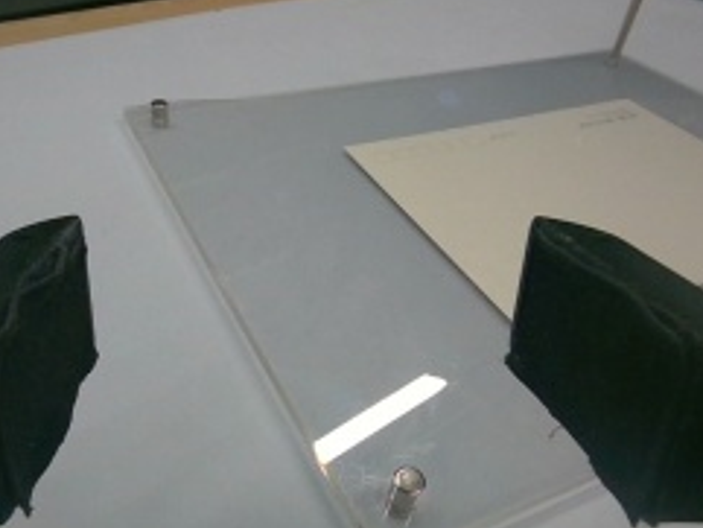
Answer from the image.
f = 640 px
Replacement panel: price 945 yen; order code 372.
Q1. I'd like to know which is nearer the camera: point [383, 42] or the small metal stud seen at [404, 494]. Format: JSON
A1. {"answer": "small metal stud seen at [404, 494]"}

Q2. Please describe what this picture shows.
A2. A clear sheet with metal posts lies on a pale surface with a beige card on it, viewed between two dark, fabric-like gripper fingers.

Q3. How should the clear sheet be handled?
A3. It should be held by its edges to avoid smudging or scratching its surface.

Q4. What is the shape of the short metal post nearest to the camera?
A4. Roughly cylindrical

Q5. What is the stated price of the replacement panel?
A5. The stated price is 945 yen.

